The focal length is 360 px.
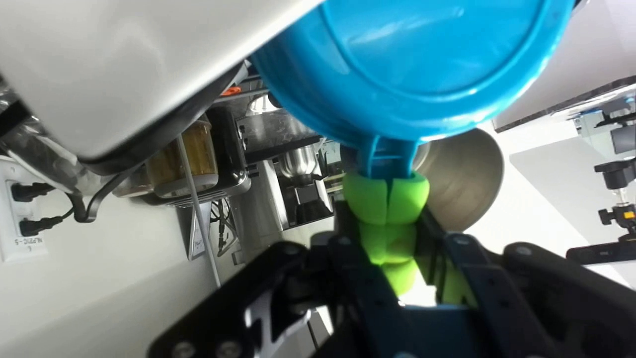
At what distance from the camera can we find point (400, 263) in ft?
0.501

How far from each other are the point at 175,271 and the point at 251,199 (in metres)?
0.668

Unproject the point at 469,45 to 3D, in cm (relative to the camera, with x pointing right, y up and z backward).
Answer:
(4.6, 4.1, -11.0)

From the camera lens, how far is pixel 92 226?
647mm

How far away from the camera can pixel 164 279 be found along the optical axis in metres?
0.966

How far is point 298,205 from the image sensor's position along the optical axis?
189.1 centimetres

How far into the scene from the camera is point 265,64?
11.7cm

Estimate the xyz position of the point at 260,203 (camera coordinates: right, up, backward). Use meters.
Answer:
(-0.271, -0.104, -1.706)

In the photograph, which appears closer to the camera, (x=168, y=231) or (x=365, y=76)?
(x=365, y=76)

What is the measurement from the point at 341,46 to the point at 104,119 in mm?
65

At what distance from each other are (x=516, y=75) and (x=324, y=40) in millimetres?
63

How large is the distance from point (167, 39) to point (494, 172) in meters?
0.249

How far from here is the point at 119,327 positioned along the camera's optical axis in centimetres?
64.9

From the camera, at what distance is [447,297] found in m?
0.123

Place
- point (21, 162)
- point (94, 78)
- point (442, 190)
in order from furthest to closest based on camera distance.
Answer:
point (442, 190) > point (21, 162) > point (94, 78)

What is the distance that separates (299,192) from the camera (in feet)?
6.196

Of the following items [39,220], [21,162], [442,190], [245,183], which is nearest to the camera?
[21,162]

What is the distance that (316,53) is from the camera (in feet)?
0.338

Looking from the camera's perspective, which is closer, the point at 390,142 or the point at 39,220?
the point at 390,142

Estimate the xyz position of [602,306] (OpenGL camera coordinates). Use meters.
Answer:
(0.075, -0.033, -0.097)

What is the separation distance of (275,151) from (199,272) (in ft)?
2.025

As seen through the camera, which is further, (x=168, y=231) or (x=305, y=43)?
(x=168, y=231)

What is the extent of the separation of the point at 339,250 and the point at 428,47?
0.069m
